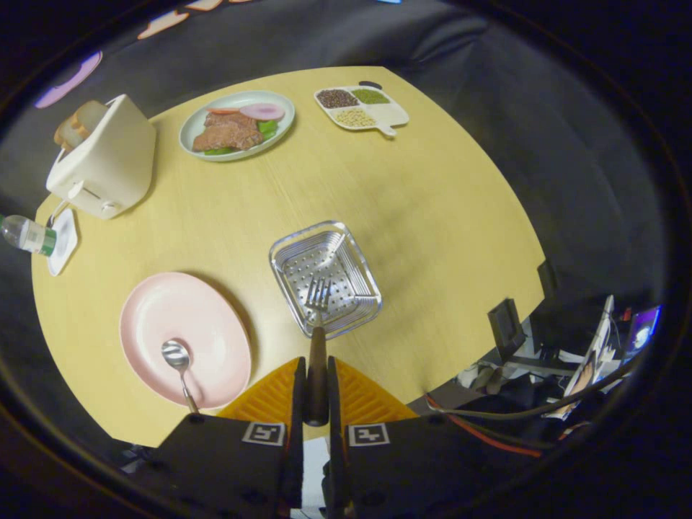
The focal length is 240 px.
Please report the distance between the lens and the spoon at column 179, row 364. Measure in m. 0.222
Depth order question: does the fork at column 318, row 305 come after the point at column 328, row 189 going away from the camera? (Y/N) N.
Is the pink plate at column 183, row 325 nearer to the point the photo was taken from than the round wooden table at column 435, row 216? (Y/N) Y.
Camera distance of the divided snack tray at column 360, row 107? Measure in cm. 36.2
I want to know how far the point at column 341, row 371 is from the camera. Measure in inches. 4.6
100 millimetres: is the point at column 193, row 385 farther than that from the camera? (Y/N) Y.
